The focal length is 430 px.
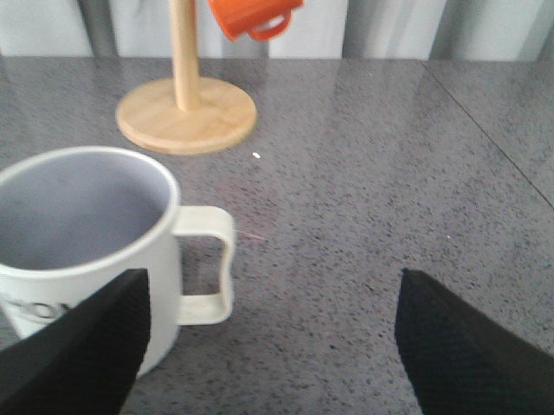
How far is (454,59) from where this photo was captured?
59.2cm

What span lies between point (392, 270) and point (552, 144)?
264 millimetres

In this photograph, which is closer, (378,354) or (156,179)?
(156,179)

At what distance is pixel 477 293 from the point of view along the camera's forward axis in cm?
28.2

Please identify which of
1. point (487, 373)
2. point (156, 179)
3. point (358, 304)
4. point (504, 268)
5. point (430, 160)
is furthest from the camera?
point (430, 160)

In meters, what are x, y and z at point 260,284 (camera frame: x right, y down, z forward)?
(-0.009, 0.056, 0.276)

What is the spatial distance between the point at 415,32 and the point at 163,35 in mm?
316

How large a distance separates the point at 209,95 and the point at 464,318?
387 mm

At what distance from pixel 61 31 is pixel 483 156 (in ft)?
1.571

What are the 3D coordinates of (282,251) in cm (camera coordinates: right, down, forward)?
(0.6, 3.8, 29.9)

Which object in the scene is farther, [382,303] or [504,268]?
[504,268]

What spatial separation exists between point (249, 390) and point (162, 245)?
0.098 meters

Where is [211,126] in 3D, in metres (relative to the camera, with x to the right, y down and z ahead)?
(-0.058, -0.065, 0.393)

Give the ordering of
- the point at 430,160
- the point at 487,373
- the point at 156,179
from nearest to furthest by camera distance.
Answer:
the point at 487,373
the point at 156,179
the point at 430,160

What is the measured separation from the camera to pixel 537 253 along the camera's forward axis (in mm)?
313

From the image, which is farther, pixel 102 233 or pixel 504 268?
pixel 504 268

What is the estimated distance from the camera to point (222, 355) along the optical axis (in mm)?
238

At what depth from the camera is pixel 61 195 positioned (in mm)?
219

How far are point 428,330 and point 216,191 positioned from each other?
261 mm

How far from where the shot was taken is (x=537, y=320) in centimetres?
26.9

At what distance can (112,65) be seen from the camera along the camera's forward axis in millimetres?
501

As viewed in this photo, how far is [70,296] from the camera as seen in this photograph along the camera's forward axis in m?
0.163

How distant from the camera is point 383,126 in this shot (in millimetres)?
435
